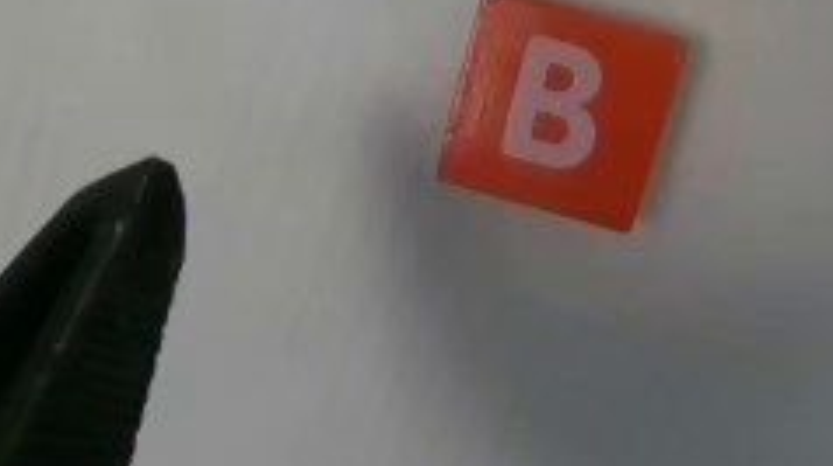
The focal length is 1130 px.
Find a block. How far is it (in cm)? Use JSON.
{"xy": [568, 89], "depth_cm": 16.0}
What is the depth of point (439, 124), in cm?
17.7
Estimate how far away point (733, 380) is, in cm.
18.2
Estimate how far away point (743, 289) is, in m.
0.179
